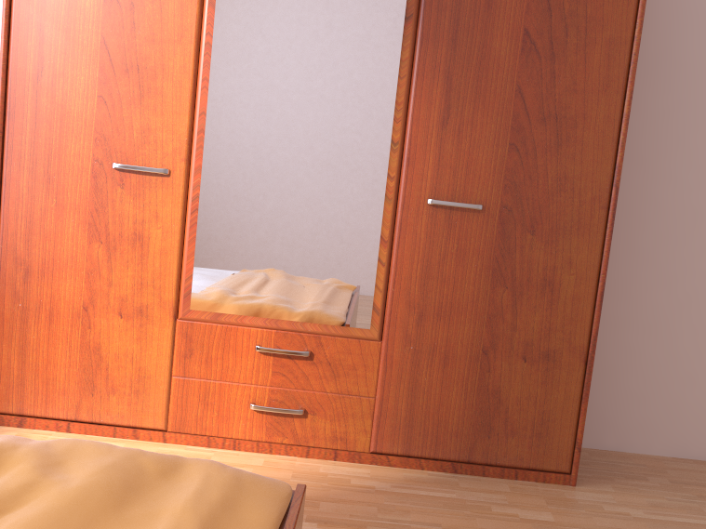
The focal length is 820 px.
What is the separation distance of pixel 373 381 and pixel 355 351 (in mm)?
117

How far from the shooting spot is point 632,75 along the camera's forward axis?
261 centimetres

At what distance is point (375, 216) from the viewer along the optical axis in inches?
106

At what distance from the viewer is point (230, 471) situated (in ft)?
5.52

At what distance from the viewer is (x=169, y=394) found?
2.79 metres

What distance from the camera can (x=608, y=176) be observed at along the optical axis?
8.70ft

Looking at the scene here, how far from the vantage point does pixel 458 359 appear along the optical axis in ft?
8.96

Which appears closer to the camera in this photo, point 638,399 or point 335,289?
point 335,289

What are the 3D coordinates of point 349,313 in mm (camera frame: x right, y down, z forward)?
(-12, 163, 2725)

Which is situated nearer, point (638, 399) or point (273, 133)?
point (273, 133)

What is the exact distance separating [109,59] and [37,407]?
1.17m

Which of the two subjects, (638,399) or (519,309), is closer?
(519,309)

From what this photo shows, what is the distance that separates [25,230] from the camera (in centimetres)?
275

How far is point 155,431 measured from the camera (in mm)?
2796

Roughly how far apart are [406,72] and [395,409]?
3.63ft

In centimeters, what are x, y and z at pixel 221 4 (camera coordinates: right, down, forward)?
(-41, -82, 265)

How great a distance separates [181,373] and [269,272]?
45cm

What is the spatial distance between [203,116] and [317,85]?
381 mm

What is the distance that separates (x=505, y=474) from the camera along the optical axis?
276 centimetres

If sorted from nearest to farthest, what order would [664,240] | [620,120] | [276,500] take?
[276,500] < [620,120] < [664,240]

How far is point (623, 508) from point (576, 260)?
2.67ft

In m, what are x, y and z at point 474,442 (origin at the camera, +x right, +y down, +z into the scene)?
(0.41, 0.60, 2.76)

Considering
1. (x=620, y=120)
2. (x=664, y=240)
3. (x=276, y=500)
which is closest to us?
(x=276, y=500)
